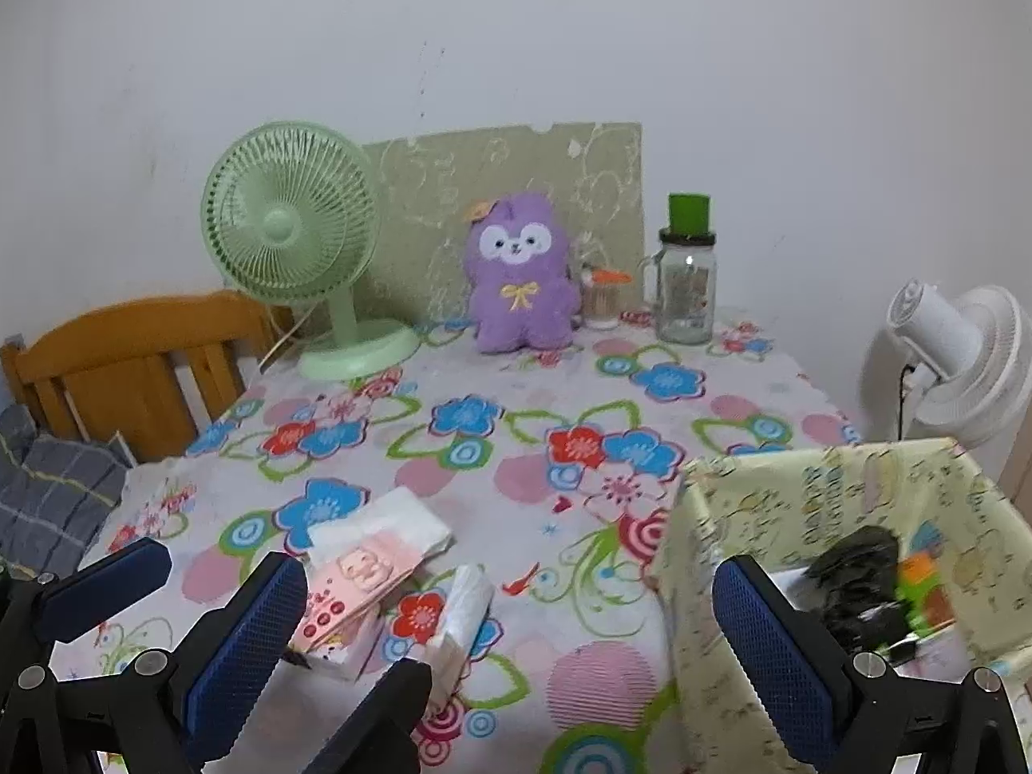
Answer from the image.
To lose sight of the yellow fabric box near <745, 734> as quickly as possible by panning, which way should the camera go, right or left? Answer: Left
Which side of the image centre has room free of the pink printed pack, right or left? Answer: Right
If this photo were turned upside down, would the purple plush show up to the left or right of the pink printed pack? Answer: Left
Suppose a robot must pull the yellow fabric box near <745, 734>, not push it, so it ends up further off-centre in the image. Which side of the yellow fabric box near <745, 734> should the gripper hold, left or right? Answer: Right
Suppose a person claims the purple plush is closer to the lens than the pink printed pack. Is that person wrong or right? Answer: Wrong
